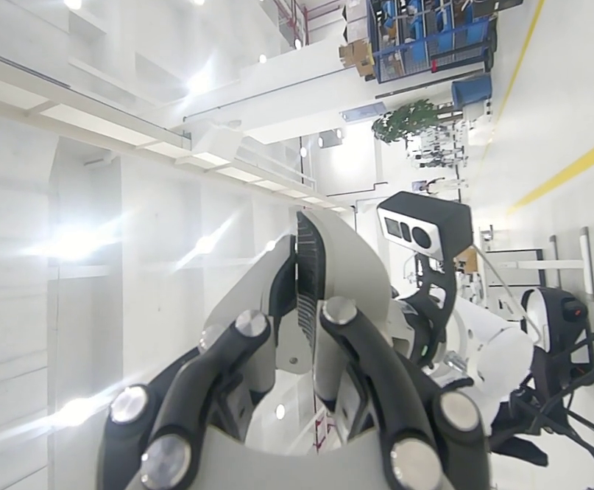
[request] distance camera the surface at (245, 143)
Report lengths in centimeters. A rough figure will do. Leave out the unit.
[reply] 663
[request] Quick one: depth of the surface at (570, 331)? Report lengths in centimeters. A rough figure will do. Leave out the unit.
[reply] 221
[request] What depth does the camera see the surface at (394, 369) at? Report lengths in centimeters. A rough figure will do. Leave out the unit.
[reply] 8
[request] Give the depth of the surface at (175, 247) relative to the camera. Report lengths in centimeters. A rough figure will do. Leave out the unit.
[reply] 567
